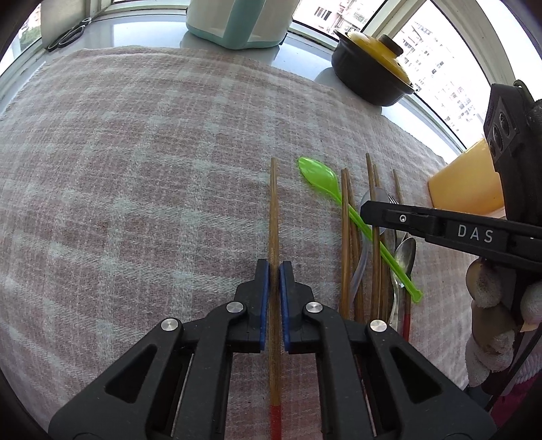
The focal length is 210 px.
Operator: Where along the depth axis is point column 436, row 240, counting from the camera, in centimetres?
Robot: 9 centimetres
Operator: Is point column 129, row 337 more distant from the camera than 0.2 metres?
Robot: nope
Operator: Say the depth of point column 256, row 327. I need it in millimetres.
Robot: 72 millimetres
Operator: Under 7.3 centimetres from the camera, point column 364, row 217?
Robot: nope
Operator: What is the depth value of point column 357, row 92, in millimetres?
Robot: 293 millimetres
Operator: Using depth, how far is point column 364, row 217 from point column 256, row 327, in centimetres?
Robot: 12 centimetres
